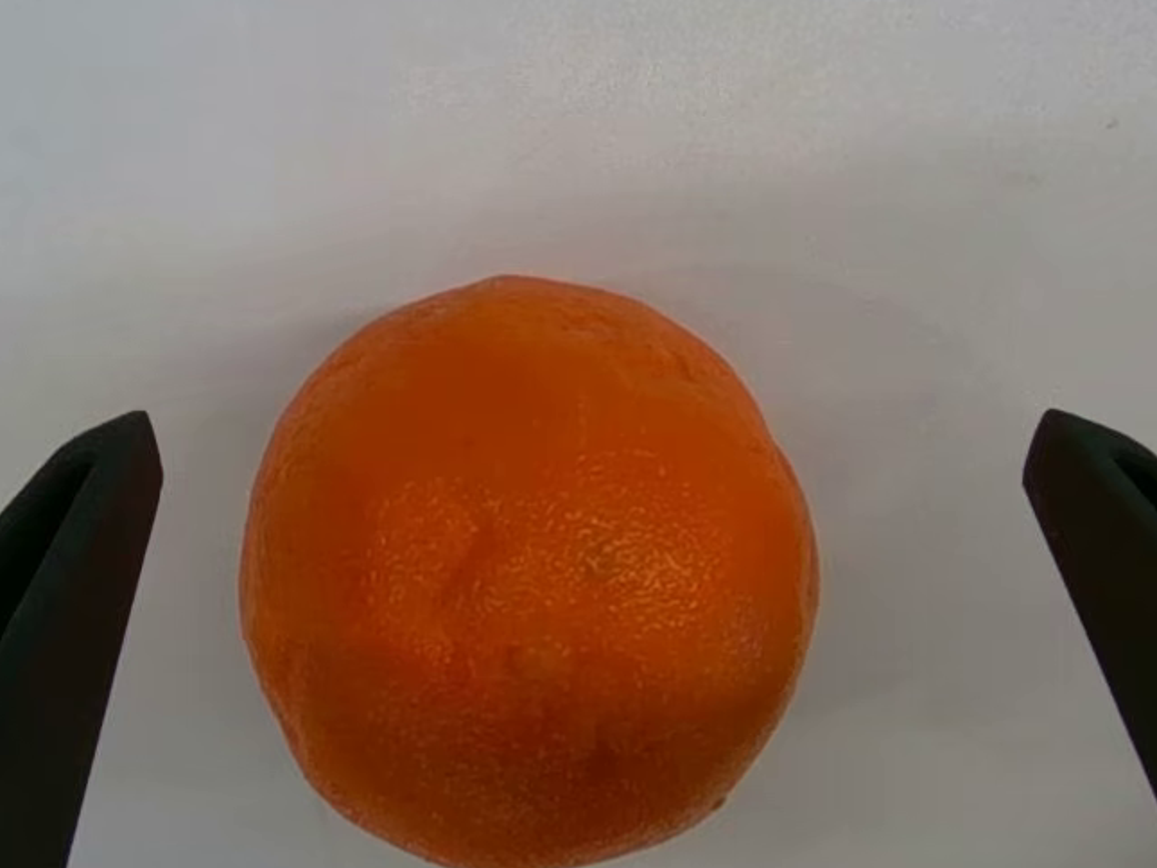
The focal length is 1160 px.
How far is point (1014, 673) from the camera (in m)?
0.198
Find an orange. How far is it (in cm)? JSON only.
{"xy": [531, 538], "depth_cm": 11.8}
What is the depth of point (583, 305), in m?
0.137
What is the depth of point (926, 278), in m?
0.182
